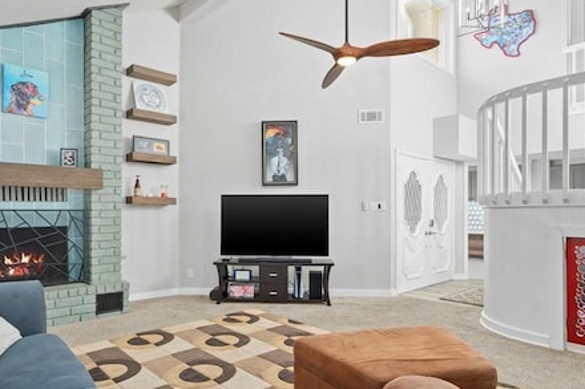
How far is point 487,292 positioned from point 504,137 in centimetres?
141

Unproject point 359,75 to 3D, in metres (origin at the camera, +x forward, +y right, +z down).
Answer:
(5.60, 0.87, -1.55)

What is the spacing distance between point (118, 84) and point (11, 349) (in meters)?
3.42

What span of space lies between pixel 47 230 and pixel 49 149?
33.4 inches

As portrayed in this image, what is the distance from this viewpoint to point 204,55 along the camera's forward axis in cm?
555

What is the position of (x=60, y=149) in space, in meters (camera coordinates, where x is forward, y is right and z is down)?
(4.32, -2.46, -0.47)

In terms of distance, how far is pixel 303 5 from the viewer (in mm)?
5683

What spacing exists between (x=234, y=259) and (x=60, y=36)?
307cm

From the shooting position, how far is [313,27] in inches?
223

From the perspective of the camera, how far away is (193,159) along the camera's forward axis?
541cm

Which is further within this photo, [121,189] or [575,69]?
[575,69]

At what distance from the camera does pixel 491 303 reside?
3752 millimetres

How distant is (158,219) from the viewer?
204 inches

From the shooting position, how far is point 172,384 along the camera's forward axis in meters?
2.34

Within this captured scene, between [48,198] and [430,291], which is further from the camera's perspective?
[430,291]

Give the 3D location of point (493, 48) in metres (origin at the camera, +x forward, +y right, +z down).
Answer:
(6.98, 3.22, -2.32)

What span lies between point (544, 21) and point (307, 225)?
502 centimetres

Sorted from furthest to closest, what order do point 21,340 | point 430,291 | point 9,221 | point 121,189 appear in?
1. point 430,291
2. point 121,189
3. point 9,221
4. point 21,340

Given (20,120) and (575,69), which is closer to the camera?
(20,120)

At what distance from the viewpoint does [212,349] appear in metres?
2.96

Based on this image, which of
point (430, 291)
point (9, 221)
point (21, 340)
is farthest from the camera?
point (430, 291)

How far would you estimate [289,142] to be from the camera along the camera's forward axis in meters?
5.40

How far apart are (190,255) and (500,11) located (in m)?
4.48
